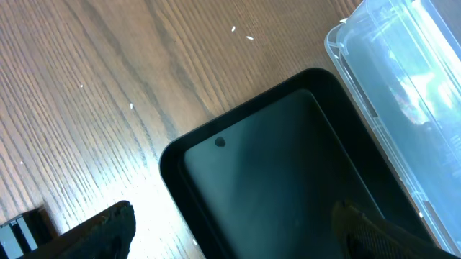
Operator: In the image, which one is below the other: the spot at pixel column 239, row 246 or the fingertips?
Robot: The spot at pixel column 239, row 246
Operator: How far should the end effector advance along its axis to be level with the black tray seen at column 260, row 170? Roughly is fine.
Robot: 14 centimetres
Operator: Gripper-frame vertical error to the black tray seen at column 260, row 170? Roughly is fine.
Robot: Down: 8 centimetres
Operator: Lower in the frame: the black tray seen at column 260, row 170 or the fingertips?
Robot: The fingertips
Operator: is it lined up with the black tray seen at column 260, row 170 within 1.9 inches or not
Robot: No
